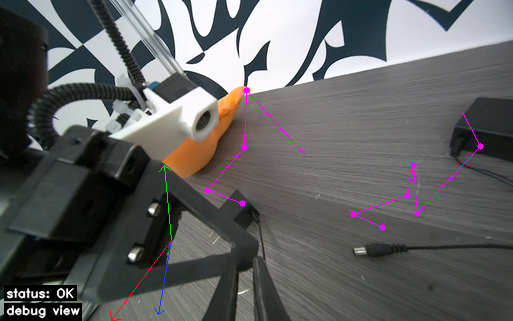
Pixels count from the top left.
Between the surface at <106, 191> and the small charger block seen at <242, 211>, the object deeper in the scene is the small charger block seen at <242, 211>.
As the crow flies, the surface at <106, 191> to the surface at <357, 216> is eight inches.
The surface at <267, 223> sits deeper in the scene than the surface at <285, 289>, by two inches.
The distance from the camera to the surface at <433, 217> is five inches.
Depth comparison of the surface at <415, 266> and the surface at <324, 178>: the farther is the surface at <324, 178>.
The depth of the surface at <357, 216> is seven inches.
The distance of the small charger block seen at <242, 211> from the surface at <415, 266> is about six inches.
